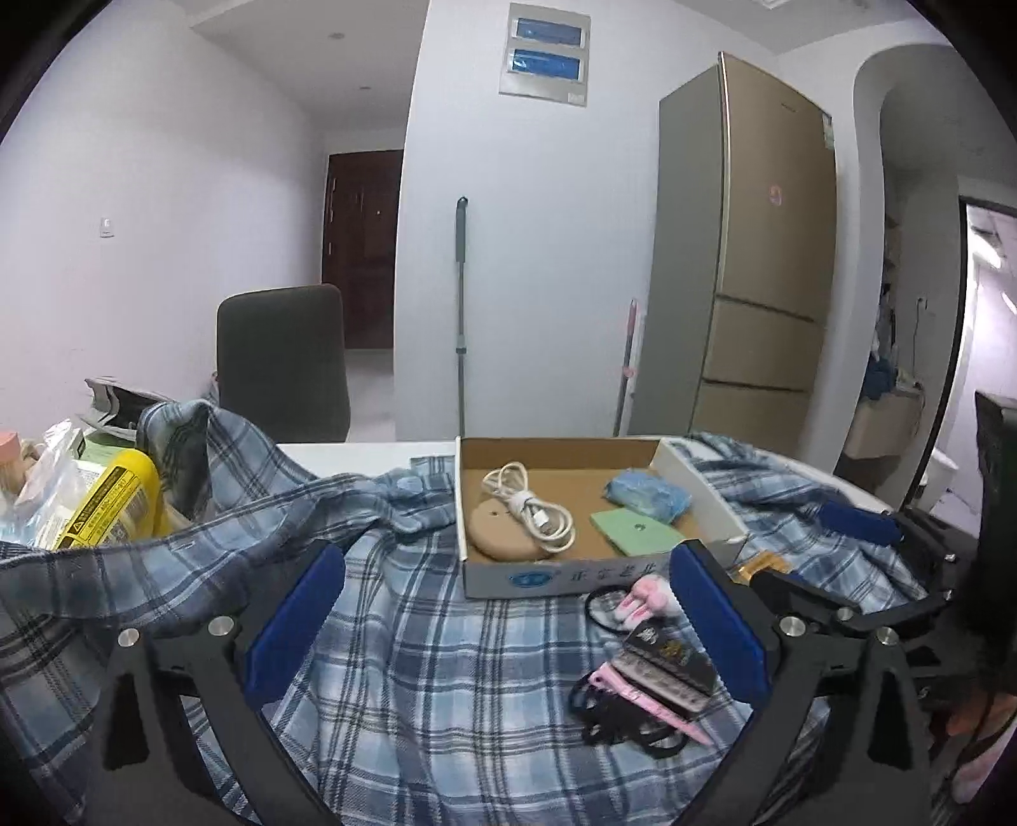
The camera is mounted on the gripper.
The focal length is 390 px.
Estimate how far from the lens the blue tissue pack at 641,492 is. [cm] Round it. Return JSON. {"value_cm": 37}
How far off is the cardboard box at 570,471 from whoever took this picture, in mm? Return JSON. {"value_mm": 437}
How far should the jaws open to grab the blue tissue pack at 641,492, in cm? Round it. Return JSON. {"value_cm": 4}
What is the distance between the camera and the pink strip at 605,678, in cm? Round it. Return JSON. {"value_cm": 18}
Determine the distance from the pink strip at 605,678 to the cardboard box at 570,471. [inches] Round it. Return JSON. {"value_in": 11}
